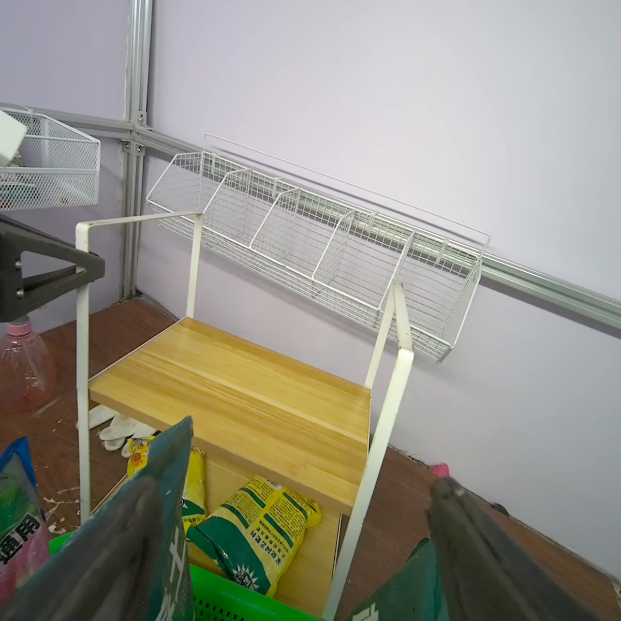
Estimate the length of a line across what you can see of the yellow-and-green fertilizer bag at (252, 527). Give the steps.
Actual size ≈ 10.4 cm
Edges: (219, 506), (294, 554)
Size in the image = √((294 - 219)² + (554 - 506)²) = 89 px
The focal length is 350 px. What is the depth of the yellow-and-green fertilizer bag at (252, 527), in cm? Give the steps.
Distance from the camera = focal length · actual size / size in the image = 350 · 10.4 / 89 = 40.9 cm
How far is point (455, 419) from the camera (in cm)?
64.1
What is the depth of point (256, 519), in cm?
42.5
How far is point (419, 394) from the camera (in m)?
0.66
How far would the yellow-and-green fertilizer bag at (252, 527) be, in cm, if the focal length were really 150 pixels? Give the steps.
Distance from the camera = focal length · actual size / size in the image = 150 · 10.4 / 89 = 17.5 cm
